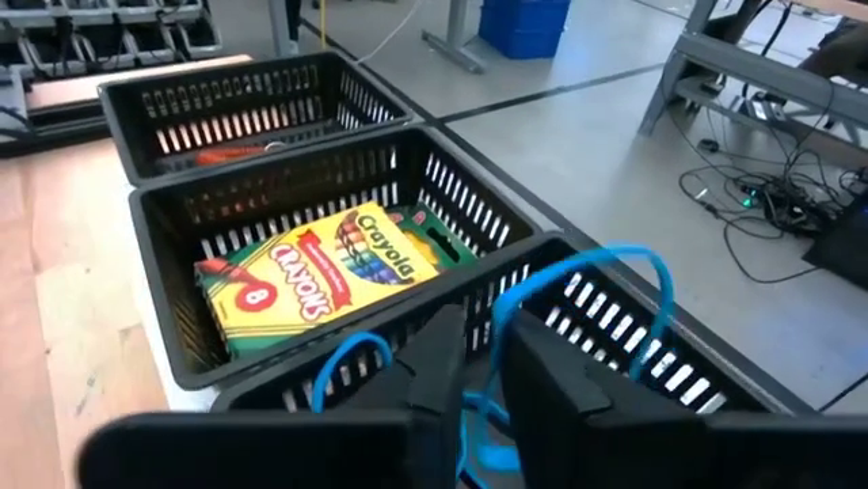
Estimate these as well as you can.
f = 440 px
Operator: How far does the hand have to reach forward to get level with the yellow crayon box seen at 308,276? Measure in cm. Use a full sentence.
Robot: For the fingertips to be even with the yellow crayon box seen at 308,276, the arm must advance 9.7cm.
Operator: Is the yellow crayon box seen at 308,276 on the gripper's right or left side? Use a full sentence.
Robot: To center on the yellow crayon box seen at 308,276, the arm must translate left.
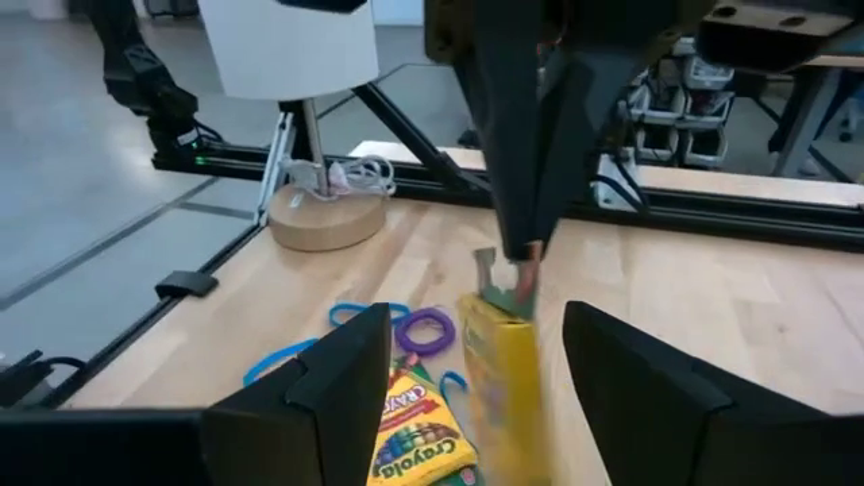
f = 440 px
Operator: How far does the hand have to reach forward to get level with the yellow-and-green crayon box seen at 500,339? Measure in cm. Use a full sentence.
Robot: For the fingertips to be even with the yellow-and-green crayon box seen at 500,339, the arm must advance 0.6cm.
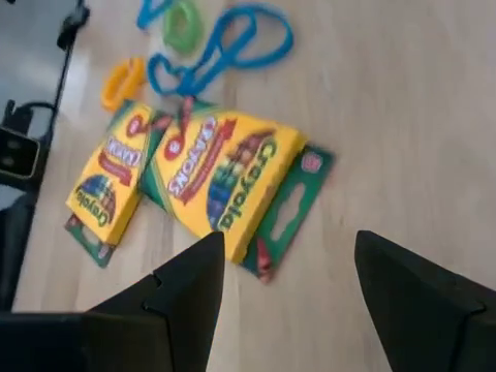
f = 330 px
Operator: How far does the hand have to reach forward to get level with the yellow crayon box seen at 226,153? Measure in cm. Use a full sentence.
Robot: For the fingertips to be even with the yellow crayon box seen at 226,153, the arm must advance 8.3cm.
